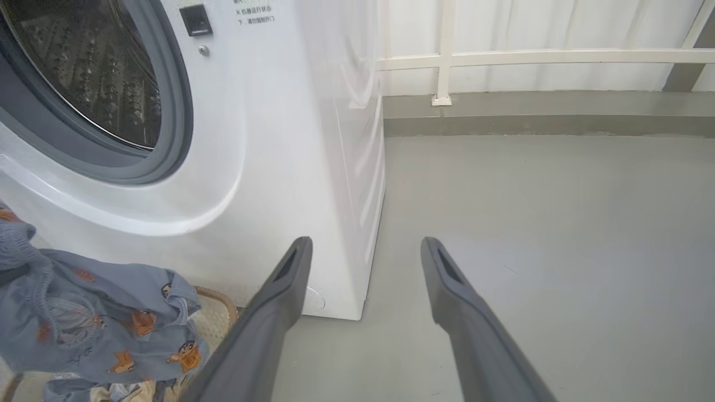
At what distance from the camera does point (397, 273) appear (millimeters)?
542 millimeters.
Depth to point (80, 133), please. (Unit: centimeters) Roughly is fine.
Maybe 38 centimeters.
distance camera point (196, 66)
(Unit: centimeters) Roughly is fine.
Roughly 24 centimeters from the viewpoint.
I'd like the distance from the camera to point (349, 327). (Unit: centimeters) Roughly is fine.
The camera is 47 centimeters from point (349, 327).
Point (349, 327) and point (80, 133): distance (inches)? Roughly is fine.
It comes to 20 inches.
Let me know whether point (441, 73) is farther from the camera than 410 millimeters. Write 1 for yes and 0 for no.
1
